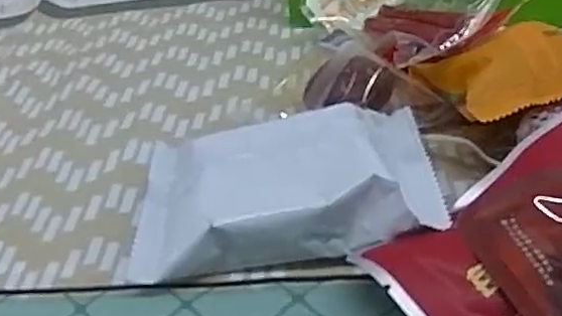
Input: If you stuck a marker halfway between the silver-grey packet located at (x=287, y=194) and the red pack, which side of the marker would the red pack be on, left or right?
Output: right
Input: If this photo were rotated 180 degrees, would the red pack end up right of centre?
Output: no
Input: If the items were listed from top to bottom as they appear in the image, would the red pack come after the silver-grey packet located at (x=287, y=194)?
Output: yes
